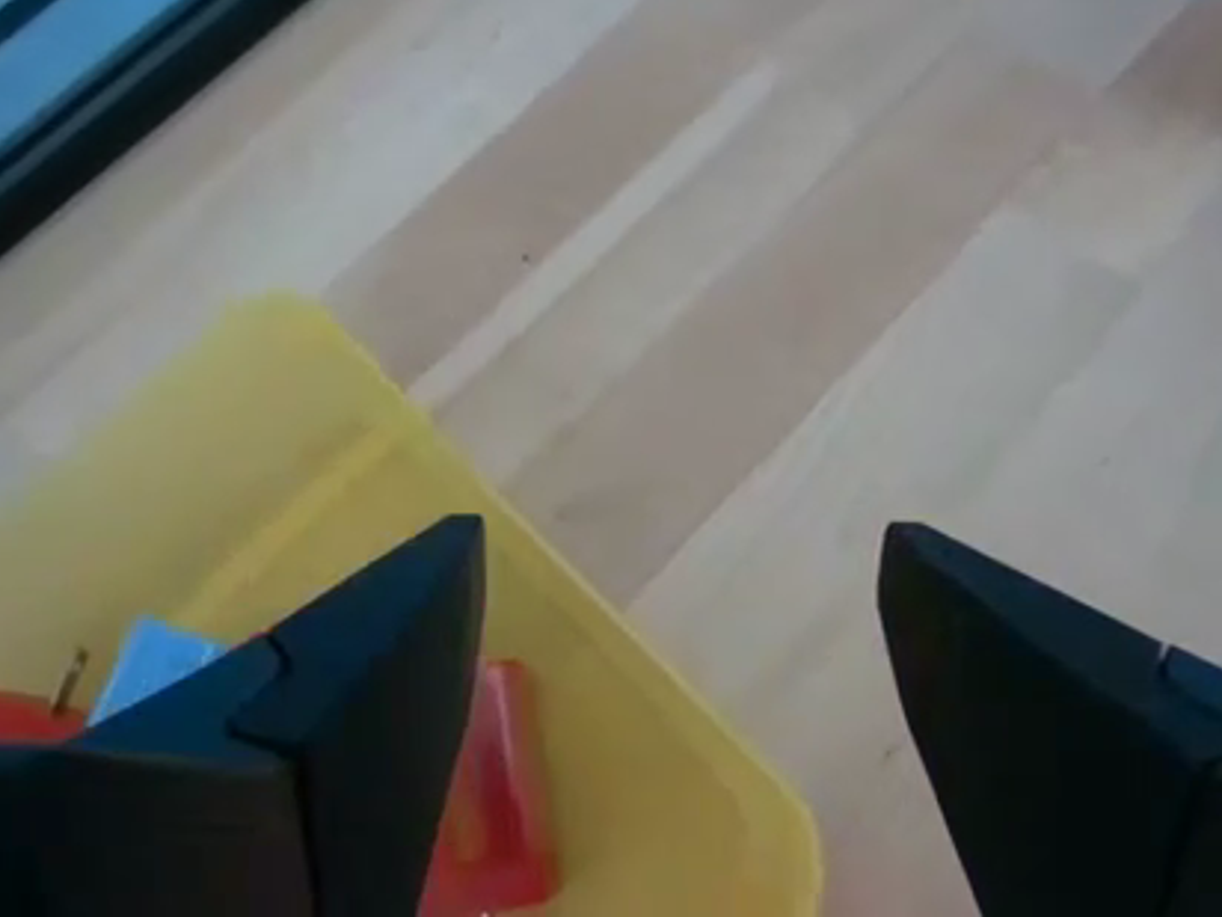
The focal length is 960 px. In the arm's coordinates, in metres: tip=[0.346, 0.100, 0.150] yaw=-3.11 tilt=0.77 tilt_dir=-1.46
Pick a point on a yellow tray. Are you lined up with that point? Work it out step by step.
Yellow tray: at (268, 470)
Spot straight below the gripper: (677, 707)
Gap right in the picture ≈ -0.121 m
Gap up in the picture ≈ 0.070 m
Picture right, in the arm's axes = (cos(yaw), sin(yaw)) = (cos(-3.11), sin(-3.11)) = (-1.000, -0.032)
Picture up, in the arm's axes = (-sin(yaw), cos(yaw)) = (0.032, -1.000)
Move = gap right * picture right + gap up * picture up = -0.121 * (-1.000, -0.032) + 0.070 * (0.032, -1.000) = (0.123, -0.066) m
New position = tip + move = (0.346, 0.100) + (0.123, -0.066) = (0.469, 0.034) m
Distance to move = sqrt(0.123^2 + (-0.066)^2) = 0.140 m
Lined up (within 0.02 m)? 0.140 >= 0.02, so no
